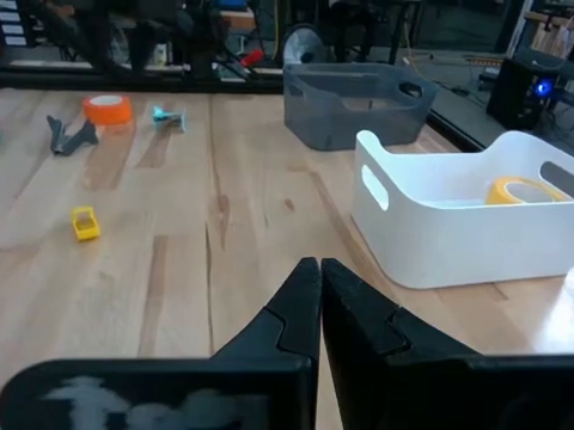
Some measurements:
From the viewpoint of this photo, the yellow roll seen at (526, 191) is 34.7 cm away.
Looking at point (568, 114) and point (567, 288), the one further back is point (568, 114).
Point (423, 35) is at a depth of 498.2 cm.
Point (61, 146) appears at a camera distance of 44.7 cm.
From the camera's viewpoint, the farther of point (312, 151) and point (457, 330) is point (312, 151).
